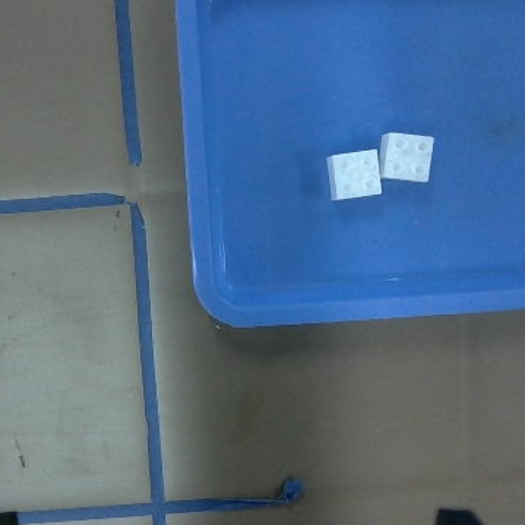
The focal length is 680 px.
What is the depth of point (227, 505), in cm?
52.5
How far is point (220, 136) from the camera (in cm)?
50.1
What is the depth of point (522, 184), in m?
0.503
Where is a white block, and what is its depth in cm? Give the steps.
Location: (354, 170)
Edges: (330, 178), (379, 171)
Size in pixels = sqrt((379 - 330)^2 + (178 - 171)^2) = 49 px
True size: about 3.5 cm
Depth = focal length * true size / size in pixels = 680 * 3.5 / 49 = 48.6 cm
